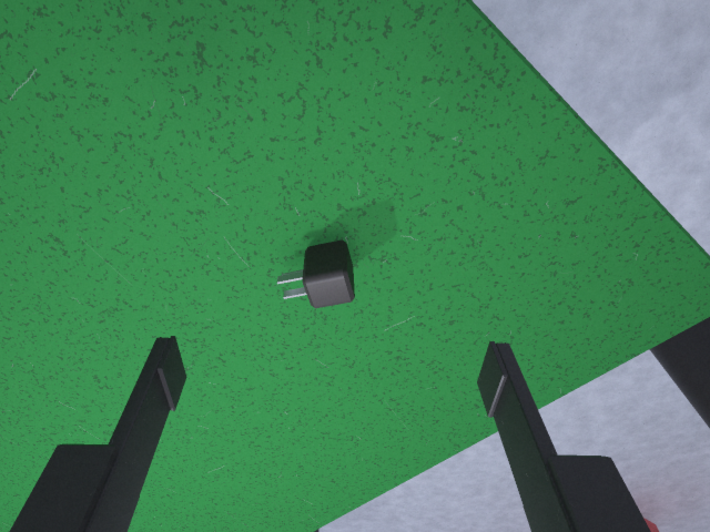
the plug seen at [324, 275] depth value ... 259 millimetres
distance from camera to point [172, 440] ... 421 millimetres
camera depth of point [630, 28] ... 1090 millimetres
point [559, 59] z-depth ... 1122 millimetres
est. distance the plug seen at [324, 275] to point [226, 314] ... 106 millimetres
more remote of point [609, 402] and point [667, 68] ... point [609, 402]
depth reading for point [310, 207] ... 273 millimetres
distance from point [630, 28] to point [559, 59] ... 158 millimetres
